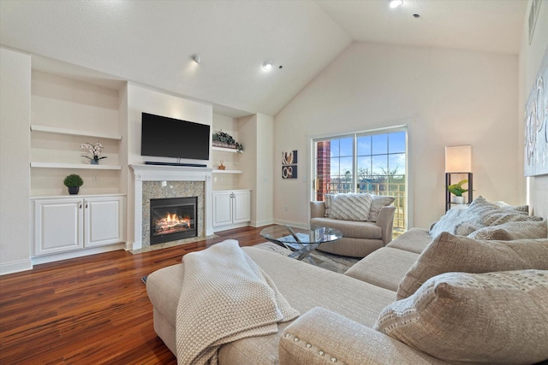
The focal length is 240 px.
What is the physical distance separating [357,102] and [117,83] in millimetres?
3963

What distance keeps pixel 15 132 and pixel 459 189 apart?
5.37m

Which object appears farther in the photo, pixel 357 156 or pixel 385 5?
pixel 357 156

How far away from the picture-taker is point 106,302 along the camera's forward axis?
2.09 m

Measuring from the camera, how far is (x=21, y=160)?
2.75 m

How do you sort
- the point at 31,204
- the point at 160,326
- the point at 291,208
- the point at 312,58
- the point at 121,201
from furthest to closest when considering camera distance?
the point at 291,208
the point at 312,58
the point at 121,201
the point at 31,204
the point at 160,326

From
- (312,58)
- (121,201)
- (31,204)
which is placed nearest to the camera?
(31,204)

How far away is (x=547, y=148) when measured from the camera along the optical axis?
4.16 feet

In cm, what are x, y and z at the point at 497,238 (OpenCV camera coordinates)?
(94, 24, 101)

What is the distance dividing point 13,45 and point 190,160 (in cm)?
244

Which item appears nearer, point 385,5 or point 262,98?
point 385,5

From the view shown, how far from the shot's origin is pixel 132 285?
242 cm

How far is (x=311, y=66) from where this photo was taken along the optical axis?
4.65 metres

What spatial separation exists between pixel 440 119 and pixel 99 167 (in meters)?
5.08

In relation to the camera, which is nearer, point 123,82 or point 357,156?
point 123,82

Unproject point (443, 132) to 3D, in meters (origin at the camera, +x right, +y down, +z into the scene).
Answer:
(2.50, -0.73, 3.53)

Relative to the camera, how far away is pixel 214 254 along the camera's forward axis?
157 cm

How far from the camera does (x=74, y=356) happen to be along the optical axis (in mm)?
1473

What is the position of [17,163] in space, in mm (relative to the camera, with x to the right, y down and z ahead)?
(-2909, -214, 2725)

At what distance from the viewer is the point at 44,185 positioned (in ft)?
10.9

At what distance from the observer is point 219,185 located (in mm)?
5348

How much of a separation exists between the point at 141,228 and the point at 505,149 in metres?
5.13

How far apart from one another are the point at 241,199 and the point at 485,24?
446cm
